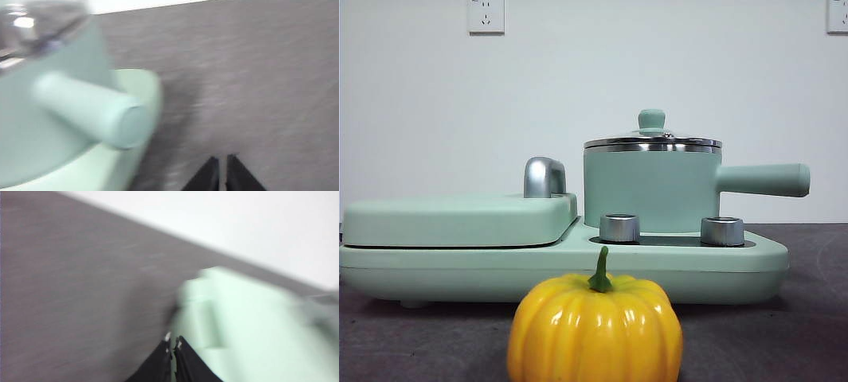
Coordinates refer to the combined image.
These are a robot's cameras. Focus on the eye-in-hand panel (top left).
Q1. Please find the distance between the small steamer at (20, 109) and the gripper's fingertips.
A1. 17.0cm.

